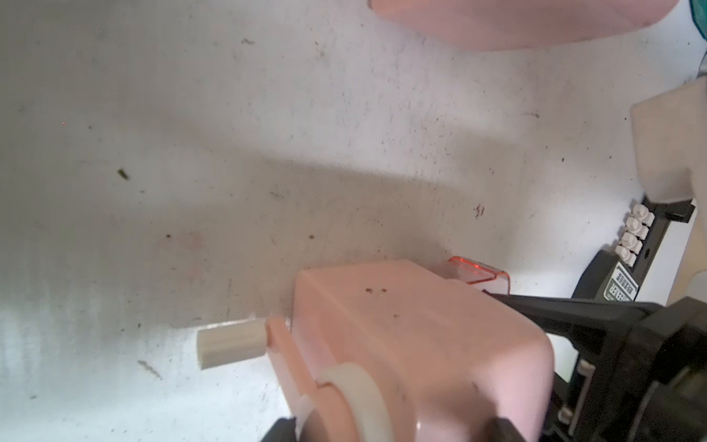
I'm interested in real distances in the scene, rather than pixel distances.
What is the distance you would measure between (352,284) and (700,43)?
37.4 centimetres

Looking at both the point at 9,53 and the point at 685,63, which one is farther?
the point at 685,63

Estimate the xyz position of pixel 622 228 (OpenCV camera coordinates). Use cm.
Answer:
(23.4, 0.6, 28.0)

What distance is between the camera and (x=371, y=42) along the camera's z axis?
131 mm

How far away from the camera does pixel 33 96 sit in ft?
0.310

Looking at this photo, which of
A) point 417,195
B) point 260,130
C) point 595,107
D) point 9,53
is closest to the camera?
point 9,53

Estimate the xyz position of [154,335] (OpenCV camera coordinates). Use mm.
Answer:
(-62, 34, 119)

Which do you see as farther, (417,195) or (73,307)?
(417,195)

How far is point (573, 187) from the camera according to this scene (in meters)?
0.225

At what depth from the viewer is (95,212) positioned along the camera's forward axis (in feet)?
0.344

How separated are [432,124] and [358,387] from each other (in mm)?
108

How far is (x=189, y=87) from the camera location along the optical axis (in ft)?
0.356

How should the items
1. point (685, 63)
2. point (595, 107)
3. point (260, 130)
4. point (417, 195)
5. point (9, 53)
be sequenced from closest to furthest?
point (9, 53)
point (260, 130)
point (417, 195)
point (595, 107)
point (685, 63)

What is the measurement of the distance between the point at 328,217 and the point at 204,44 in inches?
2.53

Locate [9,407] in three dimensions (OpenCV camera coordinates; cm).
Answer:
(-9.3, 4.8, 10.5)

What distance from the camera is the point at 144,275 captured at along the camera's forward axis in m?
0.114

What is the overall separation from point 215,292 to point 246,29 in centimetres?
7.9

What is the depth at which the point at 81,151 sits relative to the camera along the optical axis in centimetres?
10.0

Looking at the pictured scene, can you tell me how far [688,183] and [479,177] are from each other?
3.31 inches

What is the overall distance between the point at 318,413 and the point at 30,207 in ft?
0.285

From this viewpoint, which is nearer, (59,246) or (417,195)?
(59,246)

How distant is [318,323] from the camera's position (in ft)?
0.393

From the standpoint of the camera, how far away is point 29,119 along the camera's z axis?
0.095 metres
